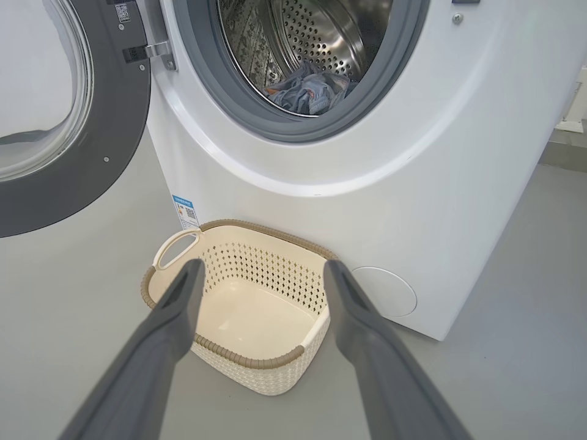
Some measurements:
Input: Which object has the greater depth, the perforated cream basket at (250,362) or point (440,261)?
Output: point (440,261)
